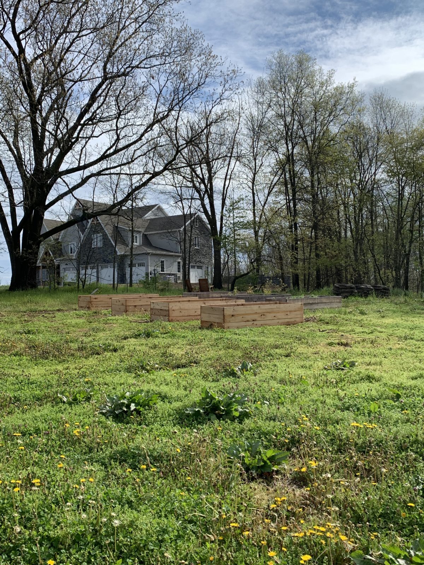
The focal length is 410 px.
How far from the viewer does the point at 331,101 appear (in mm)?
25500

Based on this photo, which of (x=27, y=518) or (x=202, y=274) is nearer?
(x=27, y=518)

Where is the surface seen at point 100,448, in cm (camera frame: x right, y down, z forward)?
(-81, 120, 300)

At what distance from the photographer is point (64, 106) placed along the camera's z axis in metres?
17.6

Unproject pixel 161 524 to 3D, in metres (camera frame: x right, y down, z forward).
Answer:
(-0.25, 1.22, 2.09)

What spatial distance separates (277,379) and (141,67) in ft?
59.5

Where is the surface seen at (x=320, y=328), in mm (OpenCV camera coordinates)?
(2498, 1056, 9562)

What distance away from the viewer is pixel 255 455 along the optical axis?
281 centimetres

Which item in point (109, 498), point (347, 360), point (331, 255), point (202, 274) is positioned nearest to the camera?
point (109, 498)

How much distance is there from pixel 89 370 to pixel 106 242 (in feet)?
105

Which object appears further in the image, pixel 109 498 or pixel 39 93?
pixel 39 93

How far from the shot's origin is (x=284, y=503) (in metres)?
2.28

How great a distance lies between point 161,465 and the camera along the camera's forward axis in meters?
2.71

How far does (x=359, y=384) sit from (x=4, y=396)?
3.73 meters

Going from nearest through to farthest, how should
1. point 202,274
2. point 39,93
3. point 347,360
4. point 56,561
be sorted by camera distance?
point 56,561 → point 347,360 → point 39,93 → point 202,274

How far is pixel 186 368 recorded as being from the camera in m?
5.45

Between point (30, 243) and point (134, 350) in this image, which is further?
point (30, 243)

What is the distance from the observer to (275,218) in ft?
79.7

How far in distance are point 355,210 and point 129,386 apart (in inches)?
1069

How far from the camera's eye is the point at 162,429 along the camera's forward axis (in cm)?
334

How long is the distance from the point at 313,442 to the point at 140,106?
1864 cm

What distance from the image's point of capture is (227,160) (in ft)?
87.6

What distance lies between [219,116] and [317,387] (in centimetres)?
2054
